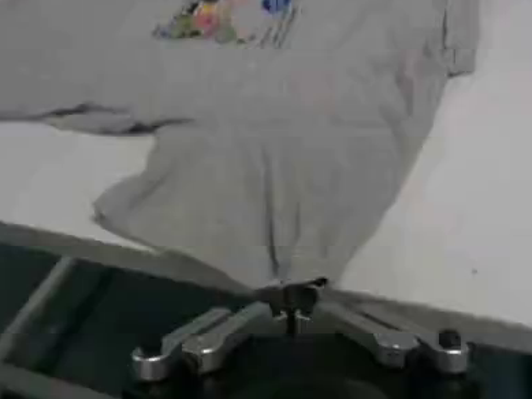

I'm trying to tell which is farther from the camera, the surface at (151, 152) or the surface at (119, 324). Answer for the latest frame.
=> I think the surface at (119, 324).
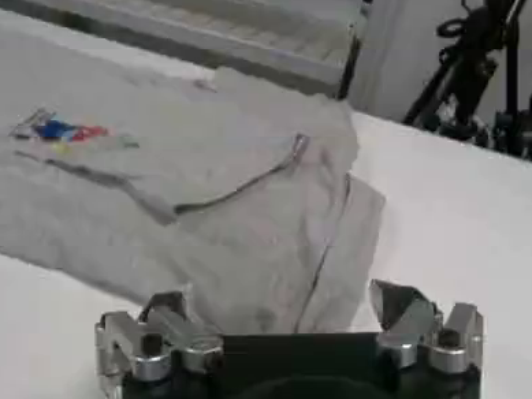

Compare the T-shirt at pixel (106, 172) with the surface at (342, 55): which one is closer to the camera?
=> The T-shirt at pixel (106, 172) is in front.
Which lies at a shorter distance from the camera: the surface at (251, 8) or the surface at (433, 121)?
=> The surface at (433, 121) is closer.
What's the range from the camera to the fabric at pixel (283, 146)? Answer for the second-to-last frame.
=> Looks like 0.312 meters.
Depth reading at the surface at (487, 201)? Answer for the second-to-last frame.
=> 0.271 meters from the camera.
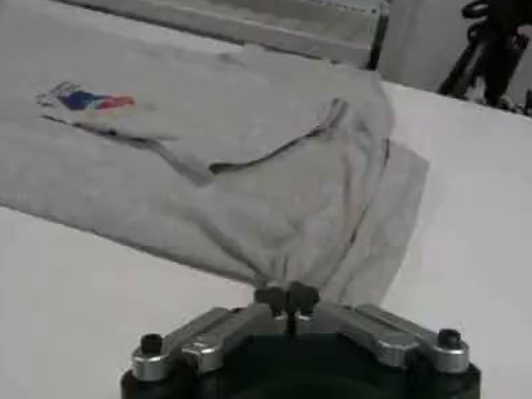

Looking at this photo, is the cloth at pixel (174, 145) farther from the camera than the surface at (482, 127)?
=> nope
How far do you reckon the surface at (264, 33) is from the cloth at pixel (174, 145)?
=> About 0.707 meters, straight-line.
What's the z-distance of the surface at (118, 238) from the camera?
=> 0.262 meters from the camera.
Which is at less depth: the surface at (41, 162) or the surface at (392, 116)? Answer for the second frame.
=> The surface at (41, 162) is nearer the lens.
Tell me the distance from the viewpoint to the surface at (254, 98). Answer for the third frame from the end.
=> Around 0.366 meters.
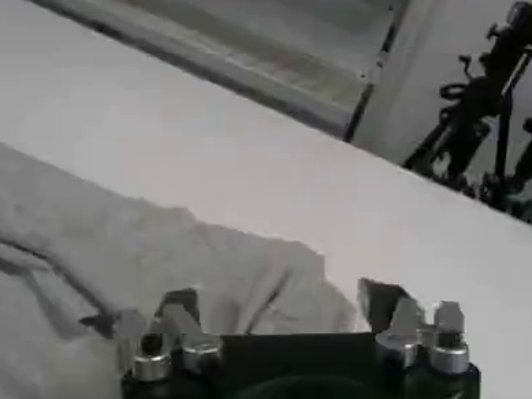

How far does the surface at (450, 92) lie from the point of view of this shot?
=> Estimated at 1.203 meters.
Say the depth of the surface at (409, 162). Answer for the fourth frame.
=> 1.333 meters or so.
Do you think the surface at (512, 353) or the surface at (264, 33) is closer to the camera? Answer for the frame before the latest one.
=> Looks like the surface at (512, 353).
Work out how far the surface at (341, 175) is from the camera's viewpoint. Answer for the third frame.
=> Close to 0.336 meters.
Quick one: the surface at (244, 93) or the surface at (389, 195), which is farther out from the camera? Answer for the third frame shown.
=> The surface at (244, 93), it's more distant.
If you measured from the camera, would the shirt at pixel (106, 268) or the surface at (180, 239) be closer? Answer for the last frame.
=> Should be the shirt at pixel (106, 268).
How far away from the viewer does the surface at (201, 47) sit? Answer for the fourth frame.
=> Its depth is about 1.113 meters.
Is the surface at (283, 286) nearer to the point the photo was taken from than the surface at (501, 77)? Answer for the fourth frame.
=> yep
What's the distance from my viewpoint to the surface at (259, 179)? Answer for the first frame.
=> Around 0.292 meters.
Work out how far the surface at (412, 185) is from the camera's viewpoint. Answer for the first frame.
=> 0.287 meters.
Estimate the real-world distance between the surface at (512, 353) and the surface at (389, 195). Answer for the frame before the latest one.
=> Around 0.133 meters, point to point.
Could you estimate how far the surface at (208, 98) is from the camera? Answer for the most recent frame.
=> About 0.641 meters from the camera.
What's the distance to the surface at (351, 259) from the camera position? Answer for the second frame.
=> Roughly 0.326 meters.
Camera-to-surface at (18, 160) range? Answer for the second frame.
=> The camera is 0.361 meters from the surface at (18, 160).
